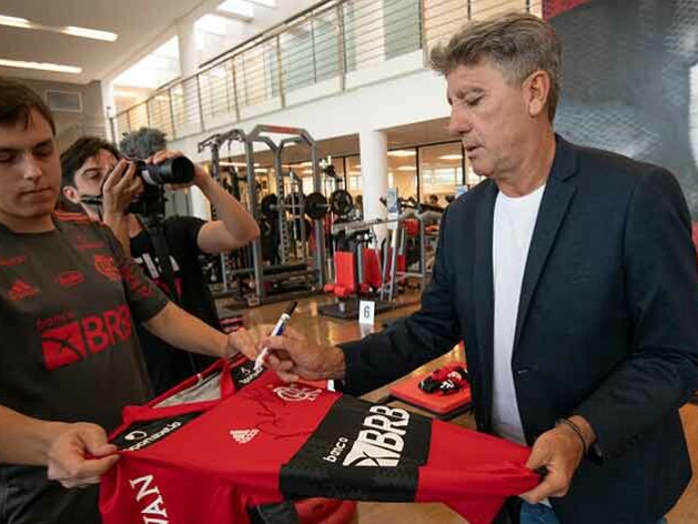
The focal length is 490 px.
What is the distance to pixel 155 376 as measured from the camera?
1915mm

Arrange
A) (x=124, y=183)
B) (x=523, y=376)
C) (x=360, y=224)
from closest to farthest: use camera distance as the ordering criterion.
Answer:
(x=523, y=376), (x=124, y=183), (x=360, y=224)

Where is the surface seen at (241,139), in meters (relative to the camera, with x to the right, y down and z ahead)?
(-1.46, -1.68, 6.69)

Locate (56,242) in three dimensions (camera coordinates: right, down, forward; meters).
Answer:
(-0.72, -0.05, 1.23)

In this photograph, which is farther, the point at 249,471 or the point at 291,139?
the point at 291,139

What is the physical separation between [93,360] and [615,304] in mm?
1174

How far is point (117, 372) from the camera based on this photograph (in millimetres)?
1226

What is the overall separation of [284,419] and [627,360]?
742mm

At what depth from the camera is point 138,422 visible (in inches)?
41.5

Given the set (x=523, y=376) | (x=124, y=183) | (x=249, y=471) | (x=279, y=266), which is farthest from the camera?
(x=279, y=266)

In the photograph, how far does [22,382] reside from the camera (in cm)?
106

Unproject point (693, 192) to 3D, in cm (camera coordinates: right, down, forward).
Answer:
(287, -58, 393)

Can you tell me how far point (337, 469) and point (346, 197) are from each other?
740 cm

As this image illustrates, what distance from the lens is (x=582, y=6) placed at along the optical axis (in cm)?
432

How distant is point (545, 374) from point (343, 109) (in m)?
7.03

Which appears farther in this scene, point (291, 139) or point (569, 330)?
point (291, 139)

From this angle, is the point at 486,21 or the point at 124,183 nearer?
the point at 486,21

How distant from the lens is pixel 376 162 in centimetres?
730

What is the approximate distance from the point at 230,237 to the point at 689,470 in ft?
5.77

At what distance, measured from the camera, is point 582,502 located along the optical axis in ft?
3.33

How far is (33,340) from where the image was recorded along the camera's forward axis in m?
1.08

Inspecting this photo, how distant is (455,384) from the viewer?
2.94m

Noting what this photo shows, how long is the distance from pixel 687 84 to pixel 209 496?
464 cm
